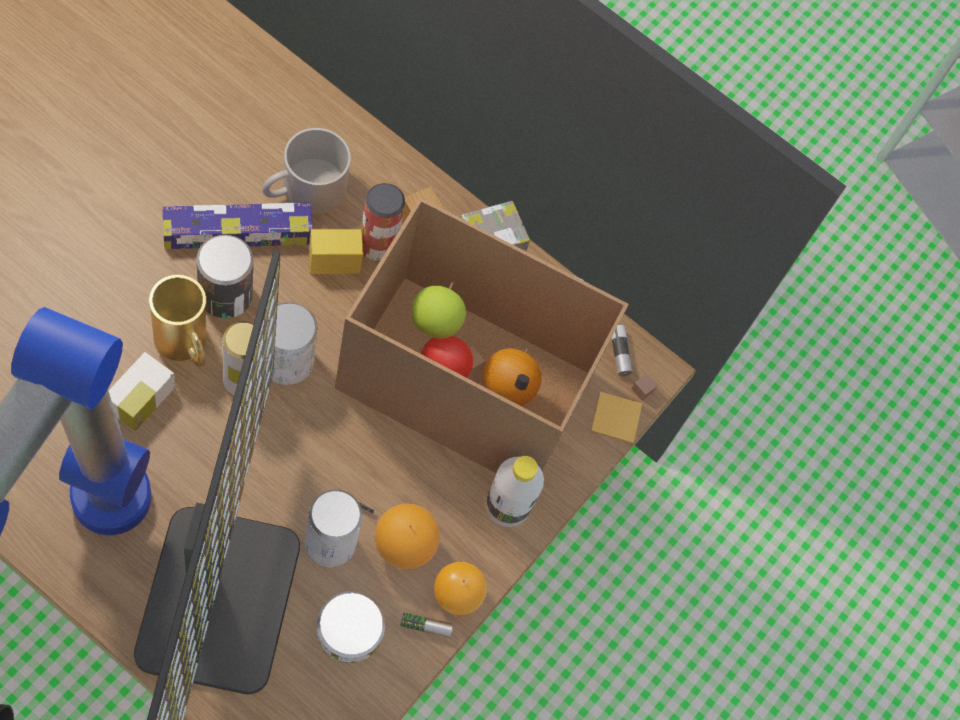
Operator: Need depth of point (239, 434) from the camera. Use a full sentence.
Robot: Point (239, 434) has a depth from the camera of 5.7 feet.
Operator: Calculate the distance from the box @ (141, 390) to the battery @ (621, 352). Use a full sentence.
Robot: Taking depth into account, the box @ (141, 390) and the battery @ (621, 352) are 2.1 feet apart.
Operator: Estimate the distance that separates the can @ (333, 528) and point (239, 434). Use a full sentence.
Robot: The direct distance between the can @ (333, 528) and point (239, 434) works out to 0.9 feet.
